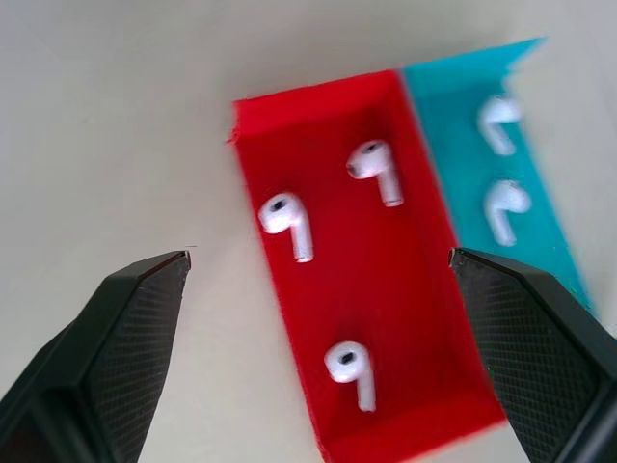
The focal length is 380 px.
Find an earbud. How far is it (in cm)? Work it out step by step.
Pixel: (283, 212)
Opposite edges: (273, 197), (306, 262)
Size in the image = sqrt((306 - 273)^2 + (262 - 197)^2) = 73 px
Real size ≈ 3.9 cm
Depth = focal length * real size / size in the image = 380 * 3.9 / 73 = 20.3 cm
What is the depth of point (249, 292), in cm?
20.5
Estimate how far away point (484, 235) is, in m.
0.23
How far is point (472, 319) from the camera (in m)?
0.09
